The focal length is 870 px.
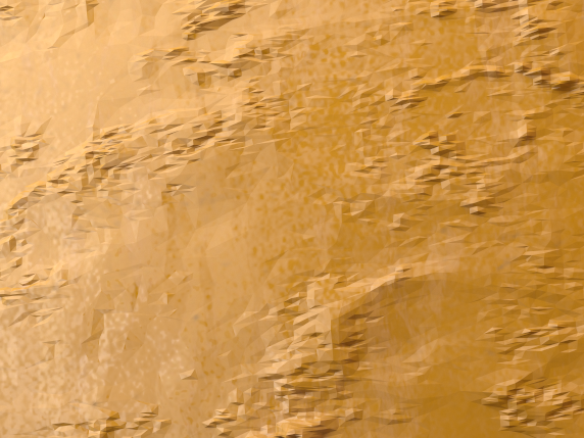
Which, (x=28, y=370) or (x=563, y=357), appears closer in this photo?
(x=563, y=357)

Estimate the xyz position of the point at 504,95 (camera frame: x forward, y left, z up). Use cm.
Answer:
(97, -23, 14)

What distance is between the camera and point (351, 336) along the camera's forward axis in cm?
99

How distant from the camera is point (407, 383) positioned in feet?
3.17

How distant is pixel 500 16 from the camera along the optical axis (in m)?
0.98

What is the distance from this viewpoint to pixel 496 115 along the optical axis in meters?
0.97

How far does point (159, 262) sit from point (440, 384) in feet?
1.18

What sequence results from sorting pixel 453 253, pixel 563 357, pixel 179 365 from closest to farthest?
pixel 563 357, pixel 453 253, pixel 179 365

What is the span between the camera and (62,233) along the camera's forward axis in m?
1.13

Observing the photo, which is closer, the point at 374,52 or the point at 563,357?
the point at 563,357

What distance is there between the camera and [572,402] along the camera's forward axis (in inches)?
35.3

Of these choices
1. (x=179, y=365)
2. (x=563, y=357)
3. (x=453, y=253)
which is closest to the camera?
(x=563, y=357)

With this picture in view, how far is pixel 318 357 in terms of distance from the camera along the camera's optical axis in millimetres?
999

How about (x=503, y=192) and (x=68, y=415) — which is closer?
(x=503, y=192)

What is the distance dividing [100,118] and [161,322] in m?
0.25

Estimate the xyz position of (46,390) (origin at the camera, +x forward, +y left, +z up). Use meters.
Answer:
(1.11, 0.28, -0.20)

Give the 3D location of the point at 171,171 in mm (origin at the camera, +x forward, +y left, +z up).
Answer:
(1090, 135, 53)

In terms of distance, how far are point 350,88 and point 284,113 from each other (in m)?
0.08

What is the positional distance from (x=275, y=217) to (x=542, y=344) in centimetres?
34

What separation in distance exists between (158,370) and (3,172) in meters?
0.31

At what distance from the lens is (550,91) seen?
37.4 inches

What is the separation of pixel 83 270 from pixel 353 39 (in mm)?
411

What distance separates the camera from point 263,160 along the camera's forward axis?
3.46 ft
